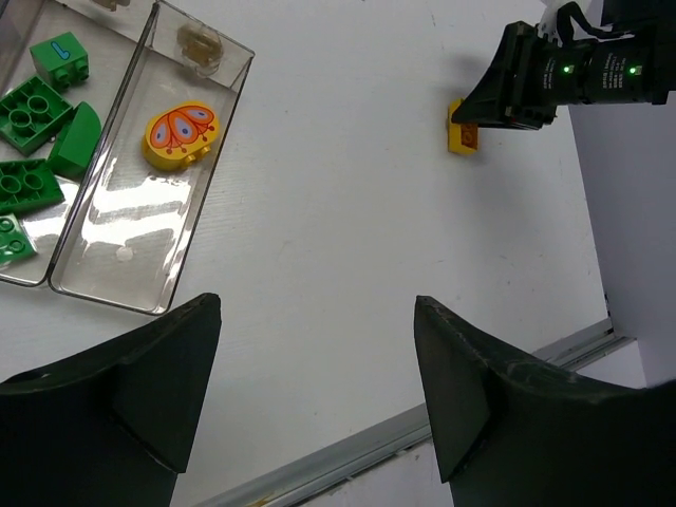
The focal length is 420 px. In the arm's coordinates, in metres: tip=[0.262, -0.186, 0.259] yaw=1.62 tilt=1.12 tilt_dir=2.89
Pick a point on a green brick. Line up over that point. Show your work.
Green brick: at (29, 187)
Spot straight below the gripper: (178, 314)
Error right in the image ~ -0.114 m
Error up in the image ~ 0.090 m
Image right, in the arm's axes = (cos(yaw), sin(yaw)) = (cos(1.62), sin(1.62)) = (-0.049, 0.999)
Image up, in the arm's axes = (-sin(yaw), cos(yaw)) = (-0.999, -0.049)
Move = error right * image right + error up * image up = -0.114 * (-0.049, 0.999) + 0.090 * (-0.999, -0.049) = (-0.084, -0.118) m
New position = tip + move = (0.262, -0.186) + (-0.084, -0.118) = (0.178, -0.304) m
Distance to move = sqrt((-0.084)**2 + (-0.118)**2) = 0.145 m
Lined up before the move (within 0.02 m)? 0.145 >= 0.02, so no
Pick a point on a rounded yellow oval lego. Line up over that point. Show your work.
Rounded yellow oval lego: at (180, 136)
Spot straight below the gripper: (178, 314)
Error right in the image ~ -0.016 m
Error up in the image ~ 0.144 m
Image right, in the arm's axes = (cos(yaw), sin(yaw)) = (cos(1.62), sin(1.62)) = (-0.049, 0.999)
Image up, in the arm's axes = (-sin(yaw), cos(yaw)) = (-0.999, -0.049)
Move = error right * image right + error up * image up = -0.016 * (-0.049, 0.999) + 0.144 * (-0.999, -0.049) = (-0.143, -0.023) m
New position = tip + move = (0.262, -0.186) + (-0.143, -0.023) = (0.119, -0.209) m
Distance to move = sqrt((-0.143)**2 + (-0.023)**2) = 0.145 m
Lined up before the move (within 0.02 m)? 0.145 >= 0.02, so no
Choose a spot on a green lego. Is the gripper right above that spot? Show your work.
Green lego: at (59, 57)
Spot straight below the gripper: (178, 314)
Error right in the image ~ -0.103 m
Error up in the image ~ 0.184 m
Image right, in the arm's axes = (cos(yaw), sin(yaw)) = (cos(1.62), sin(1.62)) = (-0.049, 0.999)
Image up, in the arm's axes = (-sin(yaw), cos(yaw)) = (-0.999, -0.049)
Move = error right * image right + error up * image up = -0.103 * (-0.049, 0.999) + 0.184 * (-0.999, -0.049) = (-0.179, -0.112) m
New position = tip + move = (0.262, -0.186) + (-0.179, -0.112) = (0.083, -0.298) m
Distance to move = sqrt((-0.179)**2 + (-0.112)**2) = 0.211 m
Lined up (within 0.02 m)? 0.211 >= 0.02, so no
